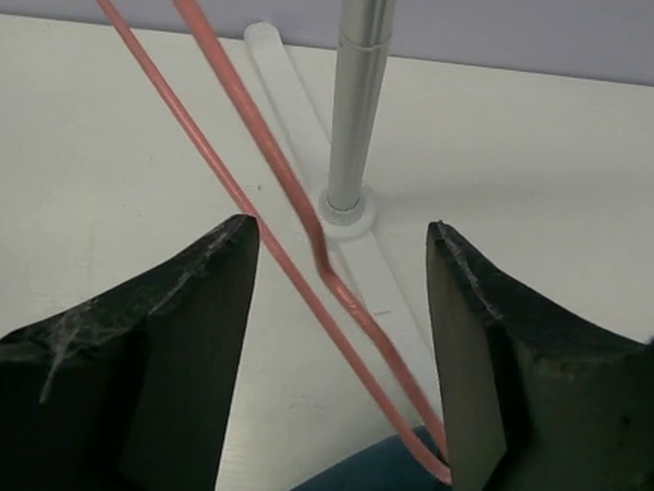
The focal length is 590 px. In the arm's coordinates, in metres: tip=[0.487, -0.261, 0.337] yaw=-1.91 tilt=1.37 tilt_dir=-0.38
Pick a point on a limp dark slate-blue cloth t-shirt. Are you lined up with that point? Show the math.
Limp dark slate-blue cloth t-shirt: pixel (380, 484)
Where the gripper would land if it went straight down: (280, 387)
Gap right in the image ≈ 0.067 m
Gap up in the image ≈ -0.062 m
Image right, in the arm's axes = (cos(yaw), sin(yaw)) = (cos(-1.91), sin(-1.91)) = (-0.333, -0.943)
Image up, in the arm's axes = (-sin(yaw), cos(yaw)) = (0.943, -0.333)
Move = gap right * image right + gap up * image up = 0.067 * (-0.333, -0.943) + (-0.062) * (0.943, -0.333) = (-0.081, -0.043) m
Target = tip + move = (0.487, -0.261) + (-0.081, -0.043) = (0.406, -0.304) m
Length of the move = sqrt((-0.081)^2 + (-0.043)^2) = 0.092 m
Lined up (within 0.02 m)? 0.092 >= 0.02, so no
